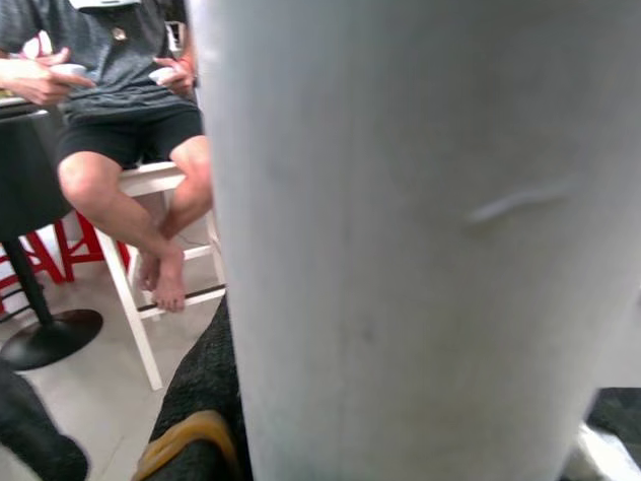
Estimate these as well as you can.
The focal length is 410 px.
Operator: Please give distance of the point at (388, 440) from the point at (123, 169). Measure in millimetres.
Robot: 1071 millimetres
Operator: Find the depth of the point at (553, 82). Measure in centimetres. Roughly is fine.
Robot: 4 centimetres
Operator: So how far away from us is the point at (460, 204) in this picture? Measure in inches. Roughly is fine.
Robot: 2 inches
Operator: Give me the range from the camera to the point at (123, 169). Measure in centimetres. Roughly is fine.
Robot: 99 centimetres
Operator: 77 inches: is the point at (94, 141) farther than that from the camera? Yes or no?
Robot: No
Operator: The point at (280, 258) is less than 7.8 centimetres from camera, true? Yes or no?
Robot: Yes
